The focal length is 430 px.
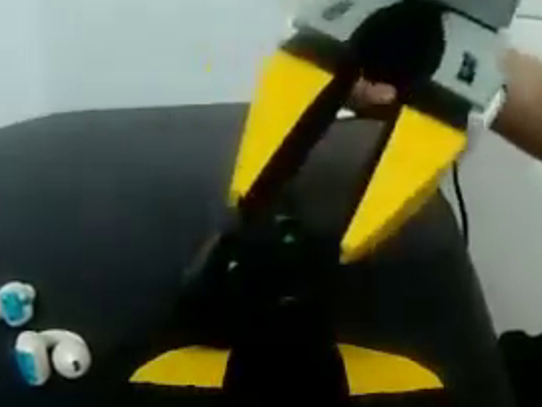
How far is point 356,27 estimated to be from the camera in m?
0.137

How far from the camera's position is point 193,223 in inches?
9.88

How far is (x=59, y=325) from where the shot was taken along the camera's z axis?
15.7 centimetres

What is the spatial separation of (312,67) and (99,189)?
9.84 inches

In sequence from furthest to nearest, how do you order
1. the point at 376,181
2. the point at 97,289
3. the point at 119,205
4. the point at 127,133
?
the point at 127,133
the point at 119,205
the point at 97,289
the point at 376,181

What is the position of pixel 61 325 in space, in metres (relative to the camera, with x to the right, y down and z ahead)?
(-0.086, 0.053, 0.156)

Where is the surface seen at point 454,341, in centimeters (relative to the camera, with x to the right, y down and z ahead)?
(6.5, 5.2, 13.8)

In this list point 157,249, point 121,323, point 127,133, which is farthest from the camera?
point 127,133

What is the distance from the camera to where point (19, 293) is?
0.510 ft

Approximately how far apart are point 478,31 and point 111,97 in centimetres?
74.4

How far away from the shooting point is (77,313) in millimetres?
165

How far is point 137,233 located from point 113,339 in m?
0.099

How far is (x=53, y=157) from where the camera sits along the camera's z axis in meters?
0.427

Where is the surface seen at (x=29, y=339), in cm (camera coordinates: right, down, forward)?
(-8.3, 5.0, 12.5)

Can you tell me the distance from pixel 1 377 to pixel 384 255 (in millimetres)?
177

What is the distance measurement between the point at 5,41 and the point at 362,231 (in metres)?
0.810

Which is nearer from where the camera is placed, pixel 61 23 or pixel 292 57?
pixel 292 57

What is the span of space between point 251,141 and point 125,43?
72.9cm

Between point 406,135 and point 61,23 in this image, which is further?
point 61,23

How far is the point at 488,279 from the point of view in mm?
801

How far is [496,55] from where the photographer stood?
144 mm

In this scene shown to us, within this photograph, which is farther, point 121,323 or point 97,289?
point 97,289

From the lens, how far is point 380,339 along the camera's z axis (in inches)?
5.72
